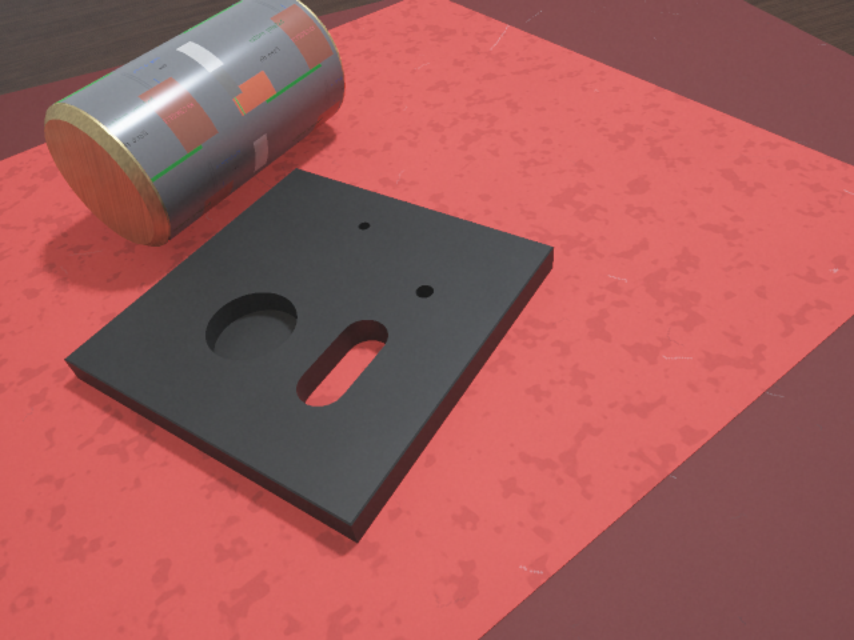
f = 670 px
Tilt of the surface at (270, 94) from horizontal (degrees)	71
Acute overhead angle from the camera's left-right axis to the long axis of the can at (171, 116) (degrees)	56
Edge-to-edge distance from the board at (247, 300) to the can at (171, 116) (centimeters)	1.2
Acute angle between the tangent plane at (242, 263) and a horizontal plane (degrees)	0
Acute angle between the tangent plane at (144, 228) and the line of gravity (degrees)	0
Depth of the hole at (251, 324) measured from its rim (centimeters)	0.9
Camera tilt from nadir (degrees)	44
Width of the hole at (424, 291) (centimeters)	0.7
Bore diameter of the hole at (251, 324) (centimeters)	3.3
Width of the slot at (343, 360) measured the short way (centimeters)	1.7
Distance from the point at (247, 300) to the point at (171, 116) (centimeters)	7.8
